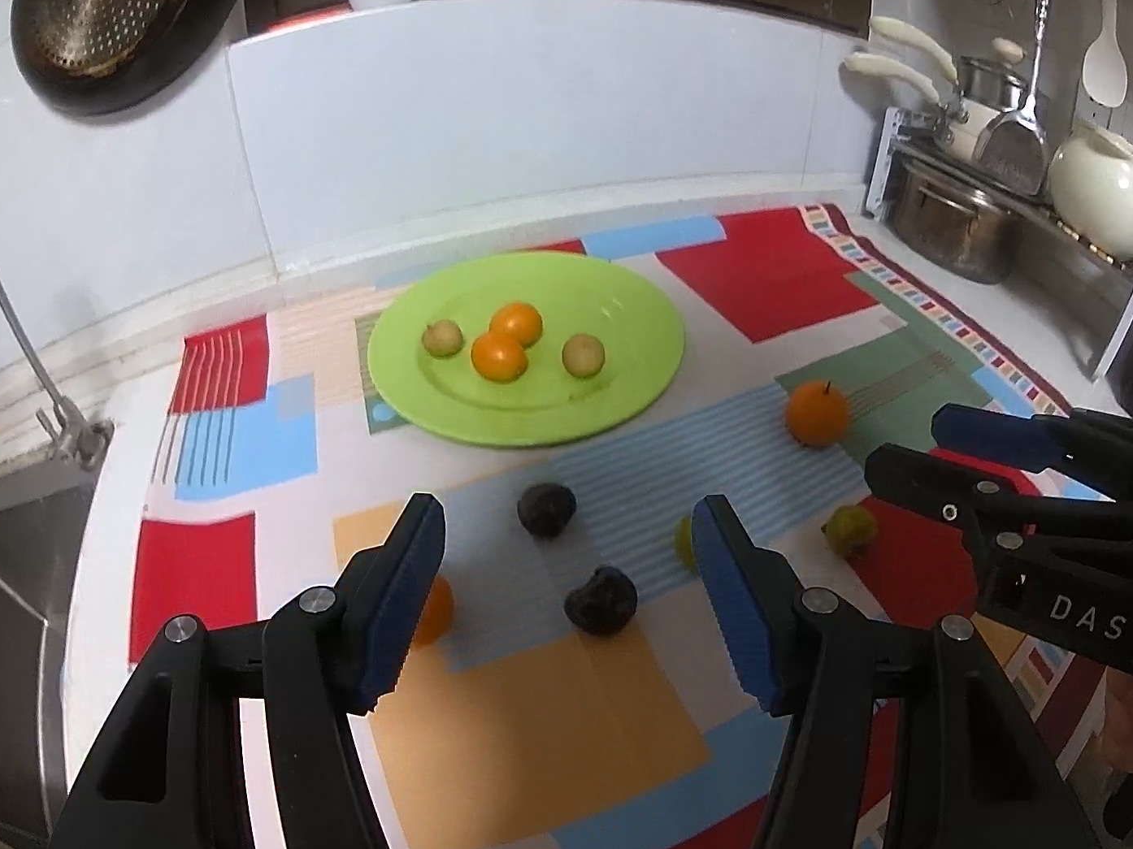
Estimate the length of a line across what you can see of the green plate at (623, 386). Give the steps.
True span: about 21.6 cm
Opposite edges: (367, 361), (685, 337)
Apparent span = sqrt((685 - 367)^2 + (361 - 337)^2) = 319 px
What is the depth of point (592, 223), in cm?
45.4
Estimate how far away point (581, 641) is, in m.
0.20
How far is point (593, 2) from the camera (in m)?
0.33
